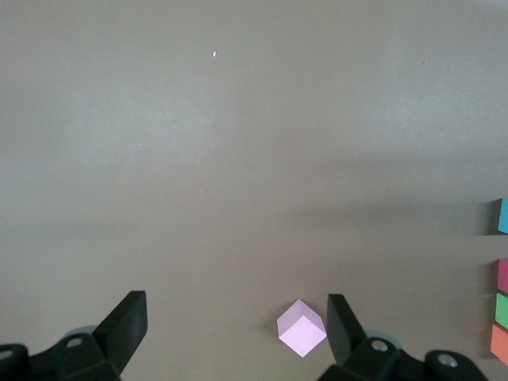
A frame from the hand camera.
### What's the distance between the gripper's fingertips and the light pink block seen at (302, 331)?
17.1 inches

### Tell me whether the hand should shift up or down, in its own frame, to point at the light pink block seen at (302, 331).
down

